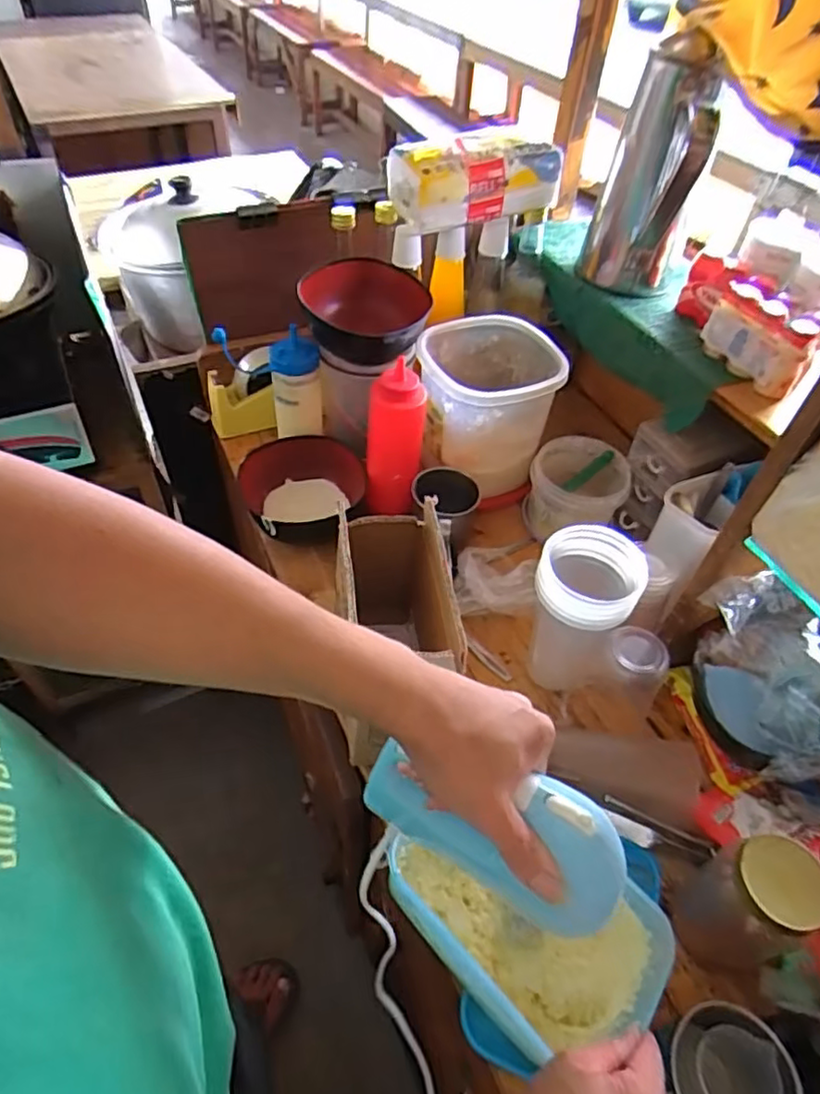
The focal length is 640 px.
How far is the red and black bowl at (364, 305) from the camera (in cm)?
79.4
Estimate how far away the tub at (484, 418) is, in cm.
83.6
